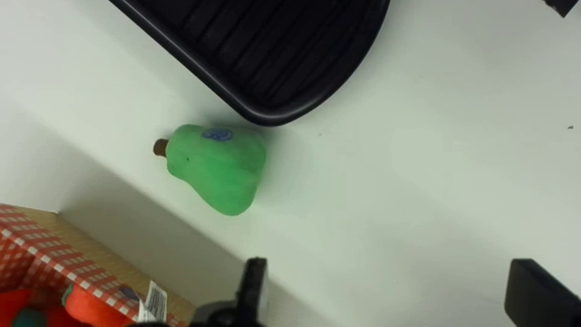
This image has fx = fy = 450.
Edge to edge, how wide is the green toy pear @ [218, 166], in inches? Around 3.1 in, I'd say.
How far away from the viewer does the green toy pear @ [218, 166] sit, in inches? It's roughly 12.9 in from the lens.
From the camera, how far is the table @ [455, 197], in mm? Estimated at 376 mm.
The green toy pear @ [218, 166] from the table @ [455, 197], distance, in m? I get 0.199 m.
